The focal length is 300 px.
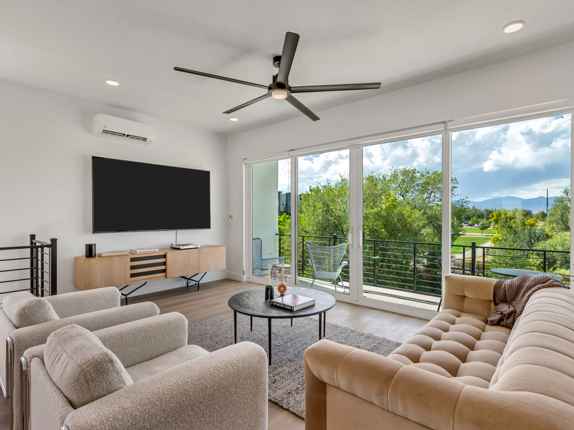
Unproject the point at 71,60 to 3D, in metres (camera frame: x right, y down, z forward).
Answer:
(-2.01, -1.44, 2.89)

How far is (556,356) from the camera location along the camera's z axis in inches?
38.9

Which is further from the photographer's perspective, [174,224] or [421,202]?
[174,224]

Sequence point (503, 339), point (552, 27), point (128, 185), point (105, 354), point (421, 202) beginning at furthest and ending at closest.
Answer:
point (128, 185)
point (421, 202)
point (552, 27)
point (503, 339)
point (105, 354)

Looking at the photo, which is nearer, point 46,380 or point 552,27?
point 46,380

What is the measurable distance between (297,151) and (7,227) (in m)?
3.53

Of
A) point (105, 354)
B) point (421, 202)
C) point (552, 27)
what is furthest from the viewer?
point (421, 202)

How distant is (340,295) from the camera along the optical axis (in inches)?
160

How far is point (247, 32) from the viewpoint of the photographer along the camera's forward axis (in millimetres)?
2375

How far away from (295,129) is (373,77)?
5.13ft

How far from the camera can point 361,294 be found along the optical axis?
3.87 meters

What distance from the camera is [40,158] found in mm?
3559

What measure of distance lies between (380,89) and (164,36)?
2.24m

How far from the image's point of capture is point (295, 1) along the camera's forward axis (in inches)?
80.1

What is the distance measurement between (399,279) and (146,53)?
3521 mm

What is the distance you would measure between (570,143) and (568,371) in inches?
98.6

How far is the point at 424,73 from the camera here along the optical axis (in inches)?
119

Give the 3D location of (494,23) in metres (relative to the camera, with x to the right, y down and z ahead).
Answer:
(1.55, -1.43, 2.19)

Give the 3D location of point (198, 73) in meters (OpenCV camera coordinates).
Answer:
(-0.67, -1.09, 2.34)

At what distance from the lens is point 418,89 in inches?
129

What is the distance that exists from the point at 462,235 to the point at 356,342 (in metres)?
1.58

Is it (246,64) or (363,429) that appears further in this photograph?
(246,64)

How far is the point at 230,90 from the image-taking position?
3.49 metres
